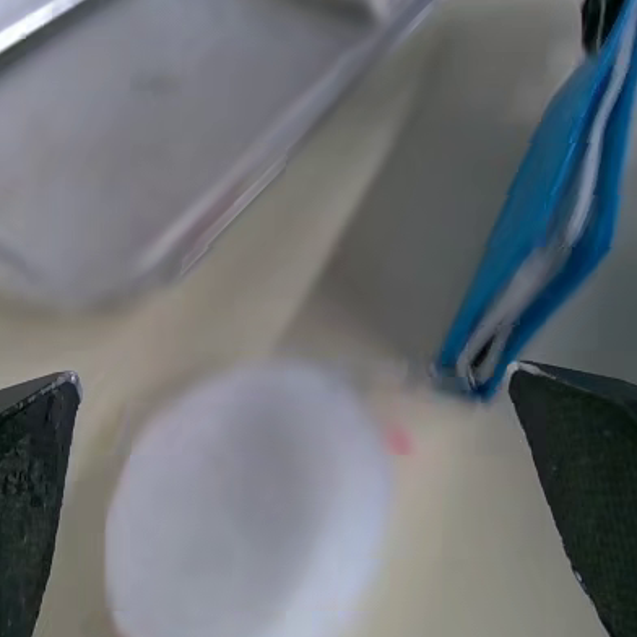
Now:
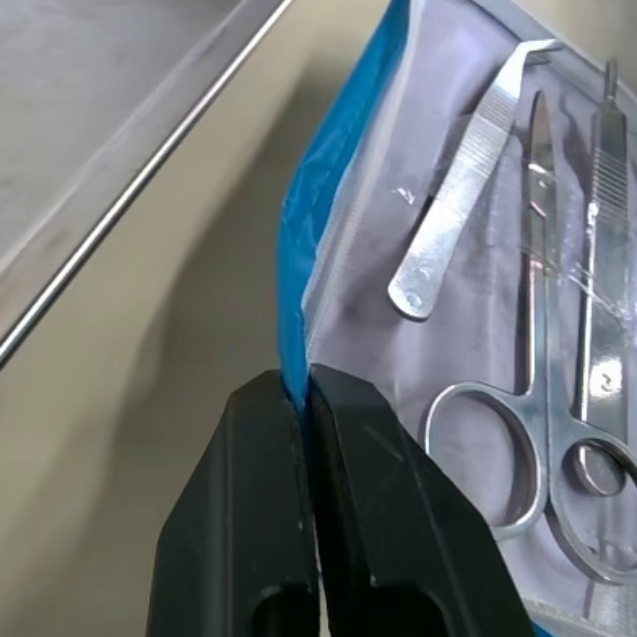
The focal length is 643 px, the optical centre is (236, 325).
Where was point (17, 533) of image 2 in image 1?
[231, 281]
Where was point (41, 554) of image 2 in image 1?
[241, 289]
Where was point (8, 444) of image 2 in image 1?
[227, 248]
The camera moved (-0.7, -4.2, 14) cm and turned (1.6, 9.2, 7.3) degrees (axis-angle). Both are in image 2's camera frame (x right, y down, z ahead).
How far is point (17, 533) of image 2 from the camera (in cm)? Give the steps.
In image 1: (231, 281)
Lens distortion: small
With the camera's turn undone = (231, 281) rotated by (-1.6, -9.2, -7.3) degrees = (123, 306)
Shift in y = 306 - 533 = -227 px
Pixels from centre = 306 - 325 = -19 px
Depth = (focal length × move down - pixels from centre × move ahead) / shift = (643 × (-4.2) - (-19) × 14) / (-227) = (-2700.6 - (-266)) / (-227) = -2434.6 / (-227) = 10.7 cm
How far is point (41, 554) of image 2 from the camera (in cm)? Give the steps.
In image 1: (241, 289)
Lens distortion: small
With the camera's turn undone = (241, 289) rotated by (-1.6, -9.2, -7.3) degrees = (134, 313)
Shift in y = 313 - 554 = -241 px
Pixels from centre = 313 - 325 = -12 px
Depth = (focal length × move down - pixels from centre × move ahead) / shift = (643 × (-4.2) - (-12) × 14) / (-241) = (-2700.6 - (-168)) / (-241) = -2532.6 / (-241) = 10.5 cm
